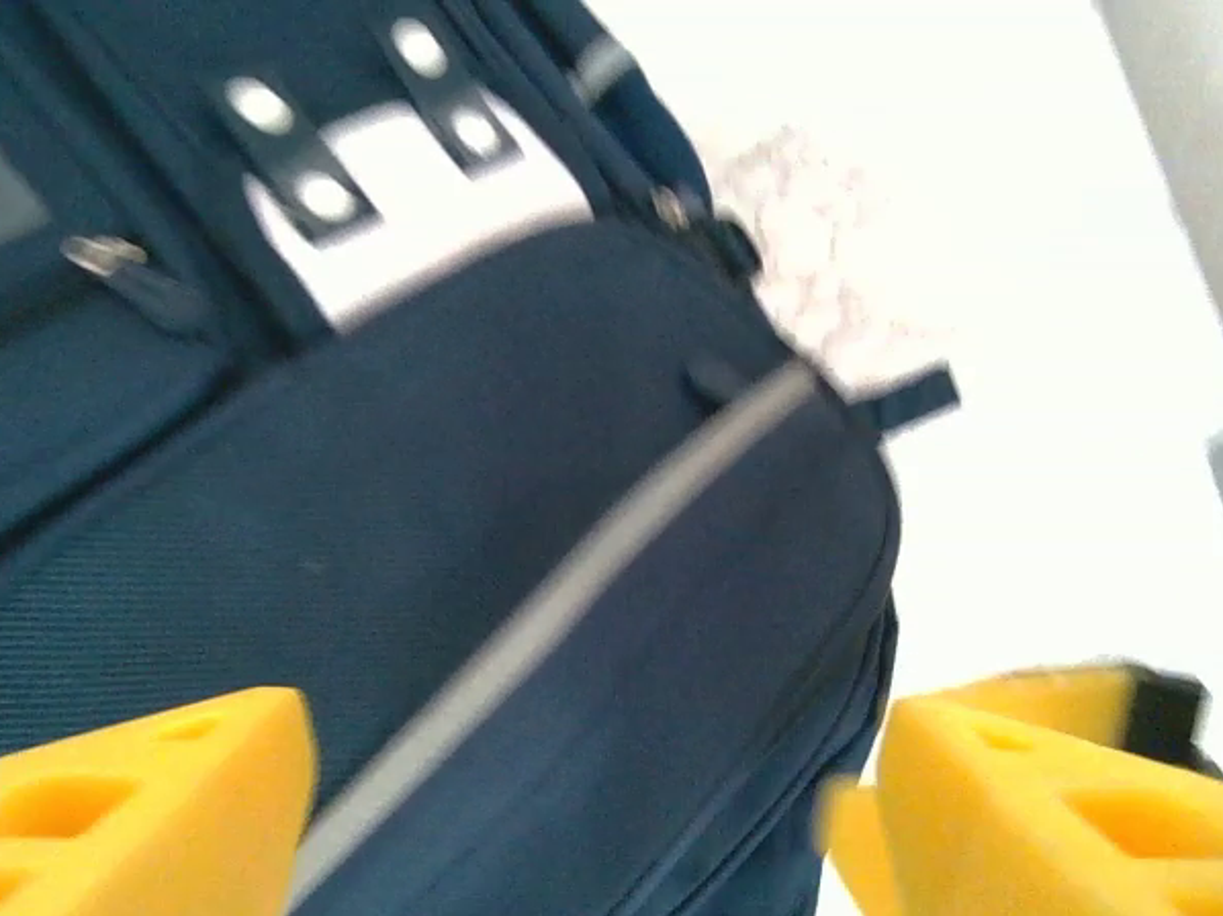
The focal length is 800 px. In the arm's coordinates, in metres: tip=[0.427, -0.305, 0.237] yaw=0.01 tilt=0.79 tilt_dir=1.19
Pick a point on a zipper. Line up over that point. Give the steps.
Zipper: at (111, 260)
Going straight down, the gripper lands at: (423, 693)
Offset right in the image ≈ -0.090 m
Offset up in the image ≈ 0.115 m
Image right, in the arm's axes = (cos(yaw), sin(yaw)) = (cos(0.01), sin(0.01)) = (1.000, 0.010)
Image up, in the arm's axes = (-sin(yaw), cos(yaw)) = (-0.010, 1.000)
Move = offset right * image right + offset up * image up = -0.090 * (1.000, 0.010) + 0.115 * (-0.010, 1.000) = (-0.091, 0.114) m
New position = tip + move = (0.427, -0.305) + (-0.091, 0.114) = (0.336, -0.191) m
Length of the move = sqrt((-0.091)^2 + 0.114^2) = 0.146 m
Lined up before moving (within 0.02 m)? 0.146 >= 0.02, so no
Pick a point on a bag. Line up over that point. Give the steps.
Bag: at (371, 383)
Going straight down, the gripper lands at: (423, 693)
Offset right in the image ≈ -0.019 m
Offset up in the image ≈ 0.086 m
Image right, in the arm's axes = (cos(yaw), sin(yaw)) = (cos(0.01), sin(0.01)) = (1.000, 0.010)
Image up, in the arm's axes = (-sin(yaw), cos(yaw)) = (-0.010, 1.000)
Move = offset right * image right + offset up * image up = -0.019 * (1.000, 0.010) + 0.086 * (-0.010, 1.000) = (-0.020, 0.086) m
New position = tip + move = (0.427, -0.305) + (-0.020, 0.086) = (0.407, -0.219) m
Length of the move = sqrt((-0.020)^2 + 0.086^2) = 0.088 m
Lined up before moving (within 0.02 m)? 0.088 >= 0.02, so no
